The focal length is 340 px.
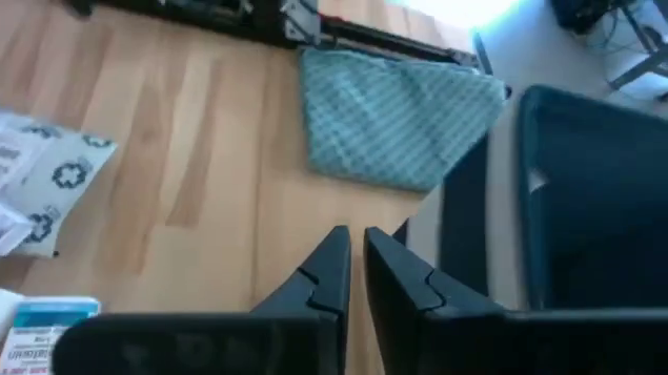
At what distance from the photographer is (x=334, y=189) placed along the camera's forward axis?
42.7 centimetres

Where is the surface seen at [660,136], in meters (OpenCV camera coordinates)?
(0.226, -0.036, 0.237)

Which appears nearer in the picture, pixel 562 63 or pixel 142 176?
pixel 142 176

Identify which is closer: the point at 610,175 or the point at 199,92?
the point at 610,175

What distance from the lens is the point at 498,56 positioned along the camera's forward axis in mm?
2498

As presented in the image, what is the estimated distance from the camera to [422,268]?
76 mm

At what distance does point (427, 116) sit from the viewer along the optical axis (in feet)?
1.626

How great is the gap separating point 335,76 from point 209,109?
17.2 cm

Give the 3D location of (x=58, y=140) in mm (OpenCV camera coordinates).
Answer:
(-249, -43, 304)

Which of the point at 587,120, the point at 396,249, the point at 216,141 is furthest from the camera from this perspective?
the point at 216,141

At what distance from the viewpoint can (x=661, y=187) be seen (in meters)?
0.287

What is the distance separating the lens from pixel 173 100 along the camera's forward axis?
409mm

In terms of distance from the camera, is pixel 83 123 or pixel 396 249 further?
pixel 83 123

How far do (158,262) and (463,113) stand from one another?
0.436 meters

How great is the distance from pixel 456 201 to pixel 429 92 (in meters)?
0.312

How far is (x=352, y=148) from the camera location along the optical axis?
16.68 inches

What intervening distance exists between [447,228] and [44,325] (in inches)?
11.87

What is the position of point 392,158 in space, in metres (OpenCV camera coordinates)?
(0.076, -0.038, 0.444)

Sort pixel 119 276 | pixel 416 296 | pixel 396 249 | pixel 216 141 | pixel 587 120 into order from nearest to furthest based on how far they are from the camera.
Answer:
pixel 416 296
pixel 396 249
pixel 587 120
pixel 119 276
pixel 216 141

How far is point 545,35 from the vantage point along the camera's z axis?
2.859m

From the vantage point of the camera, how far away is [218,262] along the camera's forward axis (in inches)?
13.60

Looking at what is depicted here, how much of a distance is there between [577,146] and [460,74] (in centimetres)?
30.8

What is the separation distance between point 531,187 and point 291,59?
412 mm
